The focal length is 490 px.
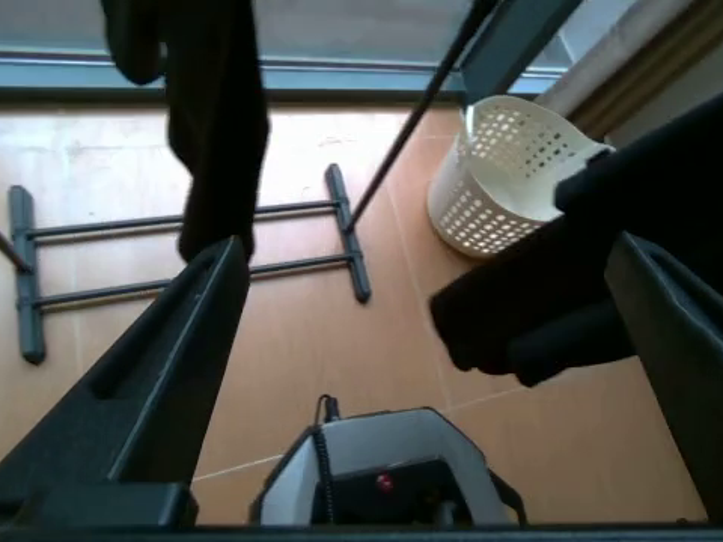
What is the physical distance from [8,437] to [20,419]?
0.124 feet

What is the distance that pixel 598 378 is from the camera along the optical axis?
56.95 inches

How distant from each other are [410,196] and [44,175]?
0.96m

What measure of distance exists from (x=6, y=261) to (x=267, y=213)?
59.6 centimetres

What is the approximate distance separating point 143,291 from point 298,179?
1.664 ft

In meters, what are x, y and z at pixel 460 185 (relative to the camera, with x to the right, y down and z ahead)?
(0.250, -0.215, 1.224)

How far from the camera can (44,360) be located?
110.6cm

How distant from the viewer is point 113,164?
1310 millimetres

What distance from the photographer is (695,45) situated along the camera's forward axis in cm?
118.3

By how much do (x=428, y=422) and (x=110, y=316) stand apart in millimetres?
763

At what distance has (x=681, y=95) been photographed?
1.33 meters

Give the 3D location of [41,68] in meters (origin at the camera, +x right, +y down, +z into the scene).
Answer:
(-0.813, -0.518, 1.305)

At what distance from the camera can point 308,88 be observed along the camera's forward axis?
148.0 centimetres

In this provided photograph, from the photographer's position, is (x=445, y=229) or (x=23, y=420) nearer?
(x=23, y=420)

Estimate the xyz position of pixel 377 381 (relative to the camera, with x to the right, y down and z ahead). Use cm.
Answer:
(4.3, 28.4, 126.9)

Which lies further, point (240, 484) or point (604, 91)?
point (604, 91)

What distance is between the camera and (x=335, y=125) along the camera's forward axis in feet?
4.99

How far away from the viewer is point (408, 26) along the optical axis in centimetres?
146.3

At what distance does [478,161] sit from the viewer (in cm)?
152.8

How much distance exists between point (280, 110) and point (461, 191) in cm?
62.8

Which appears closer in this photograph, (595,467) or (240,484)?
(240,484)
